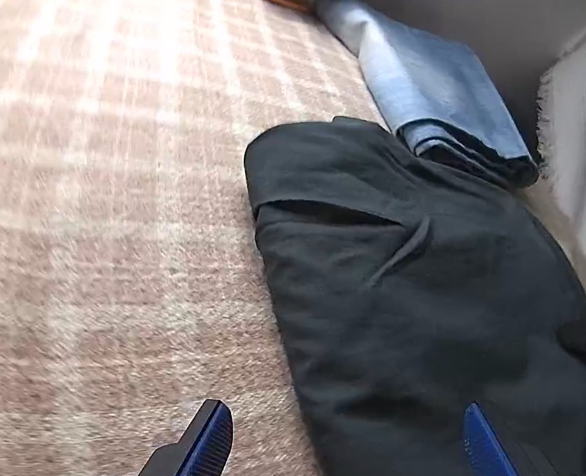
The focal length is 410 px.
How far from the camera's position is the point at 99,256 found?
0.139m

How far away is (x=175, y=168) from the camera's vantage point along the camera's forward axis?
183 mm

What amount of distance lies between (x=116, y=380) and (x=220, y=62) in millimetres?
211

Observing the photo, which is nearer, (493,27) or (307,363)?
(307,363)

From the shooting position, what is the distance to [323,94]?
29.7 cm

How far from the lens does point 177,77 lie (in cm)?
22.2

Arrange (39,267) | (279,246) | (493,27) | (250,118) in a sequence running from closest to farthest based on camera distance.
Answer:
(39,267), (279,246), (250,118), (493,27)

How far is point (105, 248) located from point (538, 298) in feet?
0.729

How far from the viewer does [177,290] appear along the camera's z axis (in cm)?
14.8

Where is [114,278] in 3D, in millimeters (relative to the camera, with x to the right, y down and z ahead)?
(-64, 13, 137)

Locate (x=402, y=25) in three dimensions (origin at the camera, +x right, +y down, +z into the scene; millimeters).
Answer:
(112, -244, 408)

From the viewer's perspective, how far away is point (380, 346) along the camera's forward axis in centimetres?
15.3

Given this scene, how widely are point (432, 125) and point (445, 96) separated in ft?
0.248

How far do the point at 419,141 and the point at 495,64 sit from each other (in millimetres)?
465

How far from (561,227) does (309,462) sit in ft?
1.497

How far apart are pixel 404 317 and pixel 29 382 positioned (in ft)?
0.473

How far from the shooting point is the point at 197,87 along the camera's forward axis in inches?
8.92

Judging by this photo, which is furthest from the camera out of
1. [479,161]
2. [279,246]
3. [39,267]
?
[479,161]

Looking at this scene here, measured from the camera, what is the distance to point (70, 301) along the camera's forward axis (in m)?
0.124

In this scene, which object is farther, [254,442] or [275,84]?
[275,84]

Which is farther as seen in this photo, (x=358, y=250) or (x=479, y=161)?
(x=479, y=161)

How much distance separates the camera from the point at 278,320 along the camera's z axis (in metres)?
0.158

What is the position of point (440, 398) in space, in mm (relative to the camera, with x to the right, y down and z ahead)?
(59, 65, 150)
